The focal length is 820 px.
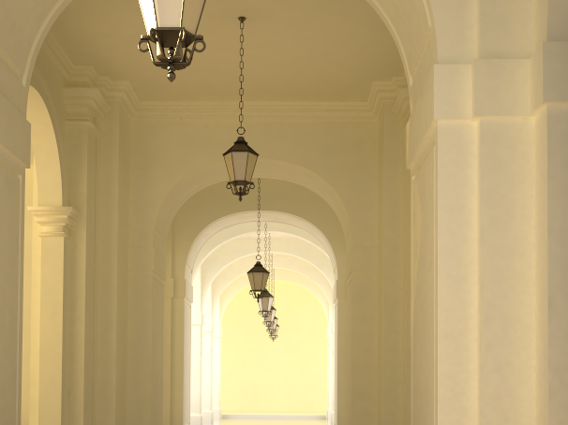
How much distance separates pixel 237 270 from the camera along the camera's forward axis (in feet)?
106

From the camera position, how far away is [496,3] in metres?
6.54

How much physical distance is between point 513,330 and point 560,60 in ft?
6.37

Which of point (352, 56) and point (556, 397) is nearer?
point (556, 397)

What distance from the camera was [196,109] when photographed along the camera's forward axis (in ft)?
50.2

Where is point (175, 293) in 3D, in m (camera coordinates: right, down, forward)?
(-2.54, 1.89, 19.19)

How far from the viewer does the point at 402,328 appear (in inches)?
531

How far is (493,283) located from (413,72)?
245 centimetres

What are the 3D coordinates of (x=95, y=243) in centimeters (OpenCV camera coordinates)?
(-313, 53, 1370)

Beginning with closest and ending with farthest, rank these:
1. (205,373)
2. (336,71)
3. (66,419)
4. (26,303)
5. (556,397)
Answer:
1. (556,397)
2. (66,419)
3. (336,71)
4. (26,303)
5. (205,373)

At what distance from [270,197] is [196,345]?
995 cm

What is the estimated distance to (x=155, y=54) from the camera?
13190 millimetres

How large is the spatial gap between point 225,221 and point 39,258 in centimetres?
749

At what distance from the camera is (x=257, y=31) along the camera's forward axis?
40.5 ft

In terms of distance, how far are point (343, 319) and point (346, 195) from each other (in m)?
4.90

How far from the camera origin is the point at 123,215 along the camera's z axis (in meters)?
14.5

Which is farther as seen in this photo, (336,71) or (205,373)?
(205,373)

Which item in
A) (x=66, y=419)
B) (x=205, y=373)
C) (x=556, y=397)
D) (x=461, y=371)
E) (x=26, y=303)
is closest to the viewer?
(x=556, y=397)

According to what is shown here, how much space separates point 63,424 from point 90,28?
5.86 m

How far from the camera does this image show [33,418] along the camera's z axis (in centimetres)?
1256

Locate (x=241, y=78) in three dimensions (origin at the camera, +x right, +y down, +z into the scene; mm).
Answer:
(-704, -2171, 14122)

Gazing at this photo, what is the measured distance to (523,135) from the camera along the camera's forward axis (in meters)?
6.33

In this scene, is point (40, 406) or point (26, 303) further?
point (26, 303)
